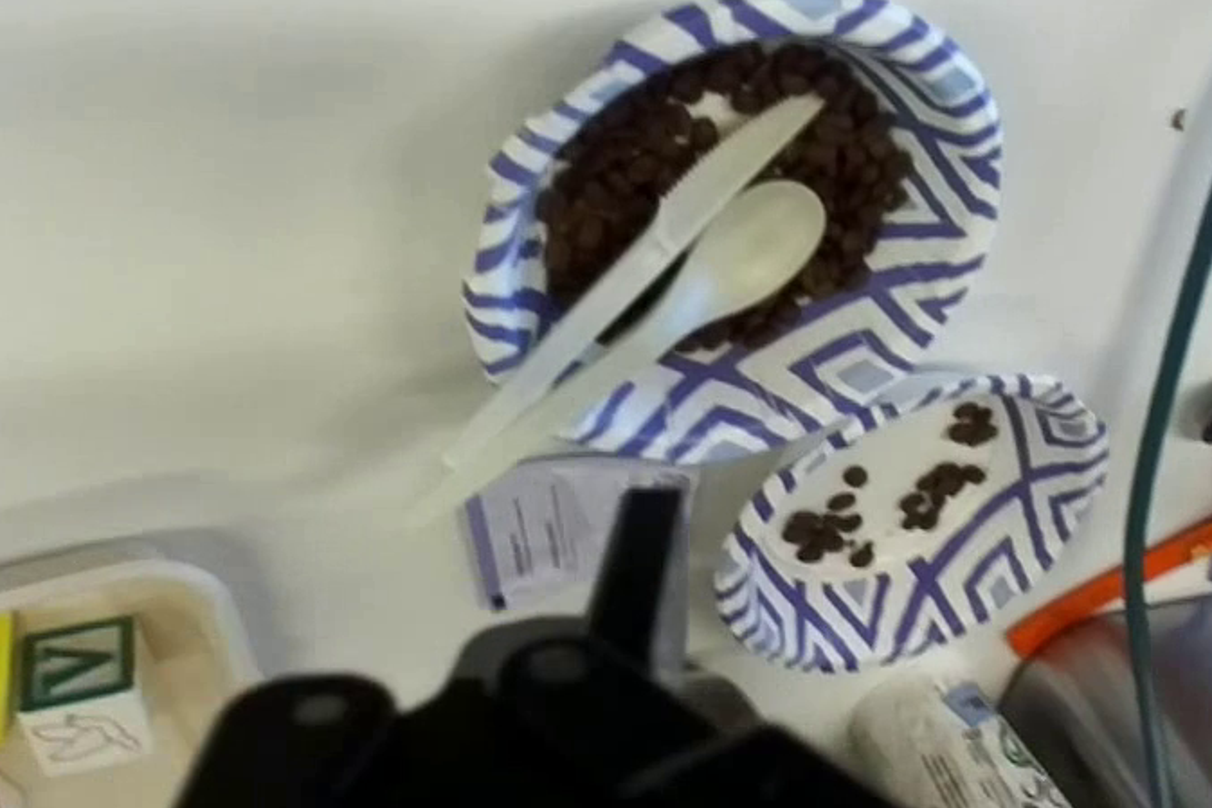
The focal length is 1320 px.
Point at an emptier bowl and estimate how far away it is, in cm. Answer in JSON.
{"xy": [958, 565], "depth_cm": 52.0}
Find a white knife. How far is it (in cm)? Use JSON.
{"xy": [703, 186], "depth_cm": 35.3}
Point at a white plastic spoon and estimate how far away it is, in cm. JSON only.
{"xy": [759, 242], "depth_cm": 37.6}
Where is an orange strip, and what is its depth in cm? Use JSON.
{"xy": [1193, 546], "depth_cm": 59.1}
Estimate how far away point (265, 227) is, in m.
0.334
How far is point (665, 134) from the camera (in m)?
0.344
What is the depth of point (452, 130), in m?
0.335
